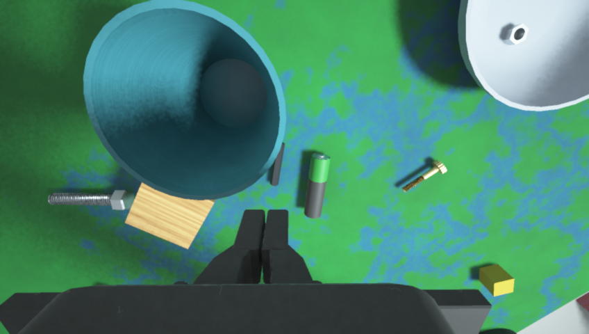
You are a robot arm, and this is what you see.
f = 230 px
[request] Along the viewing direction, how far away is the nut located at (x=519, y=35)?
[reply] 7.5 in
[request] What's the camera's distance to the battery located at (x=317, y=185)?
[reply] 8.8 in
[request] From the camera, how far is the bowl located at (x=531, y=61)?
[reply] 7.8 in
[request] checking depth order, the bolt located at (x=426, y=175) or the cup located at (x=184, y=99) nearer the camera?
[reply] the cup
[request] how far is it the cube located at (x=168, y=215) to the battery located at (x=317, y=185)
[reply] 5.1 in
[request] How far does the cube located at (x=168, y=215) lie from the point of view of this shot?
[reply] 7.4 in
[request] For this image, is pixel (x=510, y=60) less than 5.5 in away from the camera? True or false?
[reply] false
